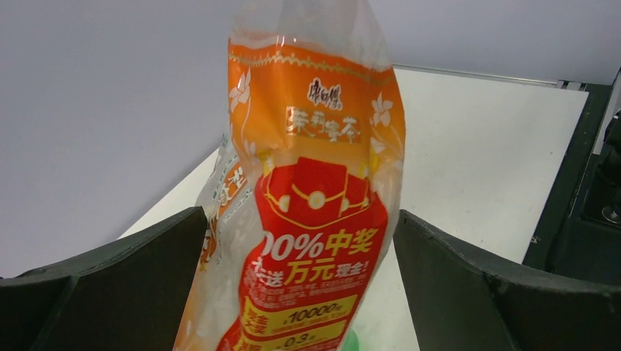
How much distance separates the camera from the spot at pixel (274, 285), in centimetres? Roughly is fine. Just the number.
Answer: 8
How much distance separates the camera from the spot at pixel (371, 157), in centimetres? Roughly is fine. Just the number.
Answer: 8
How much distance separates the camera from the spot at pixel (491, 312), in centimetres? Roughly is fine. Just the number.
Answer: 7
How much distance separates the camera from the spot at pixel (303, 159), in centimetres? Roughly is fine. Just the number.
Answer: 8
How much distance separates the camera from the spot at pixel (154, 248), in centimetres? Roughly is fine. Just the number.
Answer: 10
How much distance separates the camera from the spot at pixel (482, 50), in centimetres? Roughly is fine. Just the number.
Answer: 76
